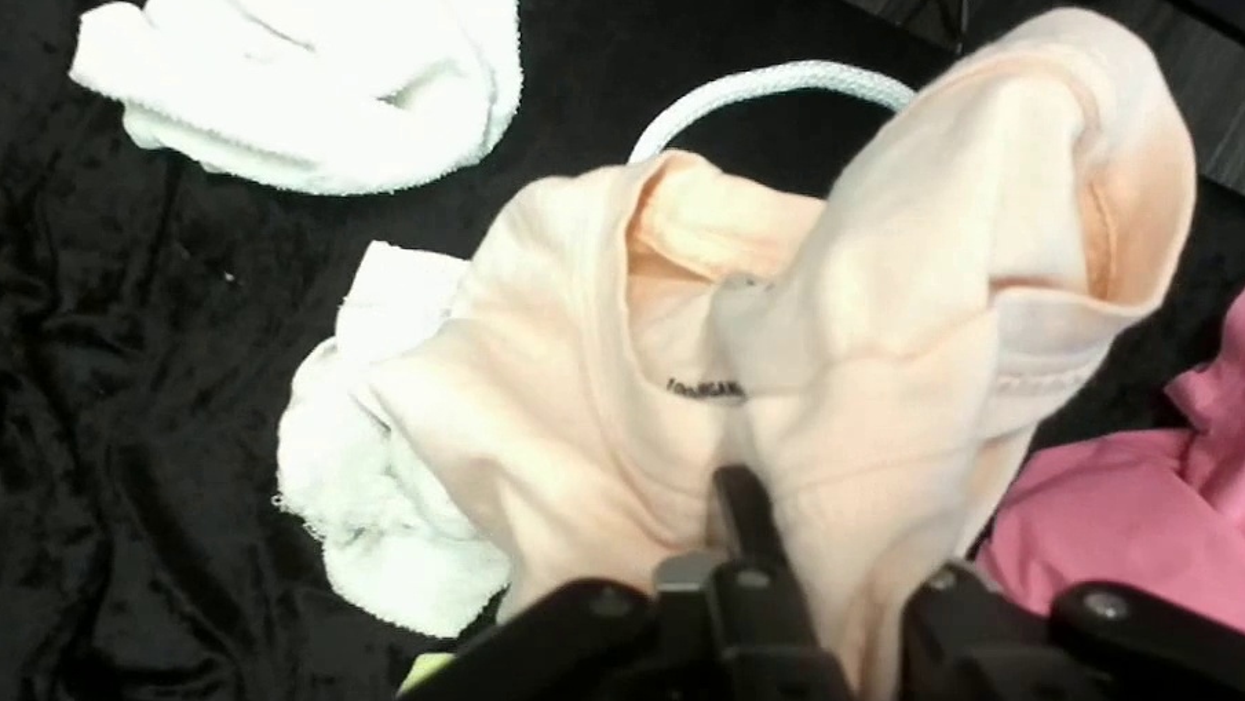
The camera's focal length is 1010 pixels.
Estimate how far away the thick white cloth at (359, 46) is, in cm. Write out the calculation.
Physical size ≈ 22.6 cm
Edges: (77, 46), (518, 46)
Size in pixels = 518 - 77 = 441 px
Distance = focal length * physical size / size in pixels = 1010 * 22.6 / 441 = 51.8 cm
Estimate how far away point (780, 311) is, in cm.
15.3
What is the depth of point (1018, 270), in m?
0.141
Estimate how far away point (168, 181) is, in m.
0.553
